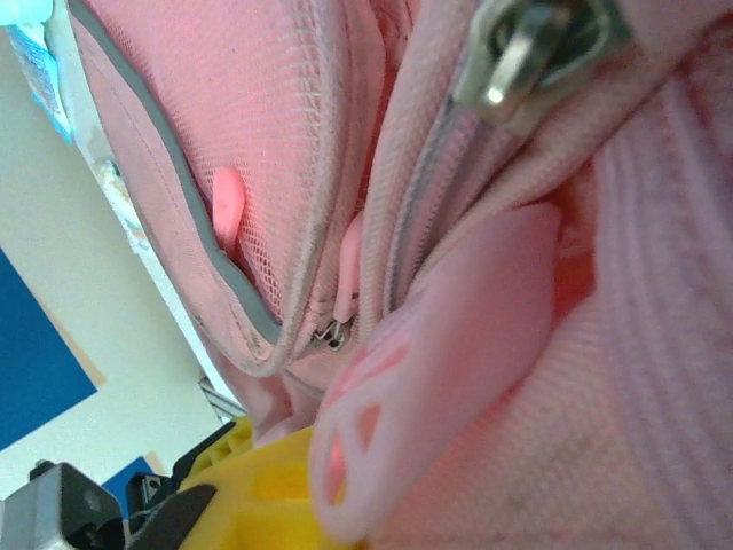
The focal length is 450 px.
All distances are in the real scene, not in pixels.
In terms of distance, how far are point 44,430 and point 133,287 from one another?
22.0 centimetres

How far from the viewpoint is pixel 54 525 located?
0.544 ft

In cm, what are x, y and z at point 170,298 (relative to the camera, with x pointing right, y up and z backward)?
(-26.9, -3.2, -62.0)

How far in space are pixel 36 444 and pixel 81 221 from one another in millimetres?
303

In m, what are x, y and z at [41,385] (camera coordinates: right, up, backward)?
(-0.430, -0.147, -0.593)

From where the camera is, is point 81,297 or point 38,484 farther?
point 81,297

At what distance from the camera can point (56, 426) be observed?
605mm

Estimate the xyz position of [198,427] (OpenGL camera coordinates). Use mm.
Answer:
(-276, -254, -745)

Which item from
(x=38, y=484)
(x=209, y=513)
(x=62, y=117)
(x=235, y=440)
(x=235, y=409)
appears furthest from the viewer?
(x=235, y=409)

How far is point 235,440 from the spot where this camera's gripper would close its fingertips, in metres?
0.160

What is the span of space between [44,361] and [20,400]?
0.177 ft

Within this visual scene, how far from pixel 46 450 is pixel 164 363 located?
181 millimetres

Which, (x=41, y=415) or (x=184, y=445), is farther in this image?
(x=184, y=445)

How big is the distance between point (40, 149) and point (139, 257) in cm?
18.5

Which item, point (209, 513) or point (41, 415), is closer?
point (209, 513)

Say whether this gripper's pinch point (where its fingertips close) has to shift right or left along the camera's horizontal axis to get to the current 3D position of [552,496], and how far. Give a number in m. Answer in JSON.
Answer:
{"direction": "right", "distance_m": 0.023}

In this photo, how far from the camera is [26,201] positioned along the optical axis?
58.0 cm

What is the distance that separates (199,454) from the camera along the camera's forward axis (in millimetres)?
234

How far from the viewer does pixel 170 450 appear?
28.10 inches

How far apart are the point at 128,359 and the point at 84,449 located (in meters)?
0.134

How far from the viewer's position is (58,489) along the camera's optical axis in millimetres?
179

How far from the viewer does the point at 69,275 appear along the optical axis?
611 millimetres

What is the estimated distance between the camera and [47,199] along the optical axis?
0.595 metres

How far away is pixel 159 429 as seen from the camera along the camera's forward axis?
699 mm

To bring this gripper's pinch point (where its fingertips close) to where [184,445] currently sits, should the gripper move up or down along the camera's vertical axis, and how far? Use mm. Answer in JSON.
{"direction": "down", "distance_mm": 245}

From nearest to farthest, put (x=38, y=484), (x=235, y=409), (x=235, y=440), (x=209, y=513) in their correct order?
1. (x=209, y=513)
2. (x=38, y=484)
3. (x=235, y=440)
4. (x=235, y=409)

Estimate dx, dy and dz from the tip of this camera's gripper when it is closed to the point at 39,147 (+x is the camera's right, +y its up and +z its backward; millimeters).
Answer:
(-430, 202, -494)
